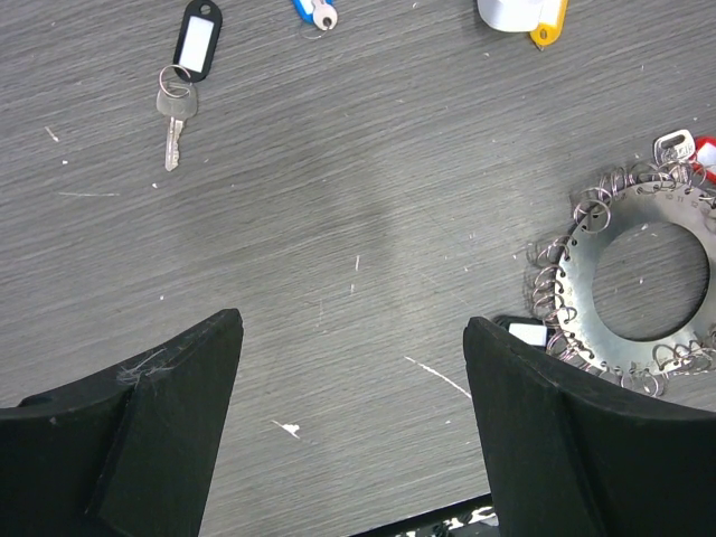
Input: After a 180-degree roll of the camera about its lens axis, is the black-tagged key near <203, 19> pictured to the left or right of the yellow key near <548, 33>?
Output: right
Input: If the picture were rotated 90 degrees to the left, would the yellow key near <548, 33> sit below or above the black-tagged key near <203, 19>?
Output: above
